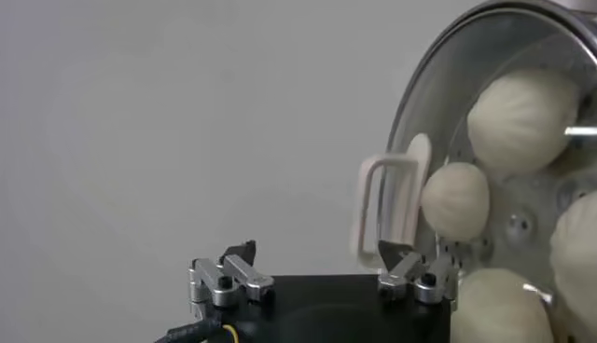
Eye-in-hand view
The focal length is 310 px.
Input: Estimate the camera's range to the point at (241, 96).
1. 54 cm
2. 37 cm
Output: 1. 54 cm
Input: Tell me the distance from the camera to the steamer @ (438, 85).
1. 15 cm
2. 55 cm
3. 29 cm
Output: 3. 29 cm
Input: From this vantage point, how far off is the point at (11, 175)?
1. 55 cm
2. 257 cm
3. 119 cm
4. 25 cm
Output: 1. 55 cm
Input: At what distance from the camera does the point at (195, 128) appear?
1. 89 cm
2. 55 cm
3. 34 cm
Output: 2. 55 cm
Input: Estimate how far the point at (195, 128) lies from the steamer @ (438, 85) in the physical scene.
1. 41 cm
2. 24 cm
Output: 1. 41 cm
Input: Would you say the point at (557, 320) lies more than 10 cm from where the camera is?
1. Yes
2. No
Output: 1. Yes
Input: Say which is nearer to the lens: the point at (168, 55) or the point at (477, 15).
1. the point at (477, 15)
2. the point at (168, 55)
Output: 1. the point at (477, 15)
